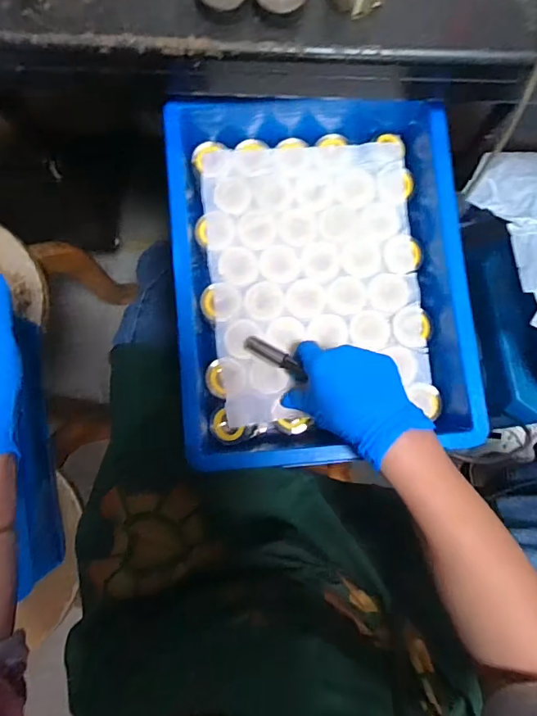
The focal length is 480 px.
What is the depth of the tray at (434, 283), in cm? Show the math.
Opposite edges: (325, 100), (325, 464)
Actual span ≈ 35.1 cm
Apparent span = 464 − 100 = 364 px
Distance = focal length × actual span ÷ apparent span = 480 × 35.1 ÷ 364 = 46.3 cm
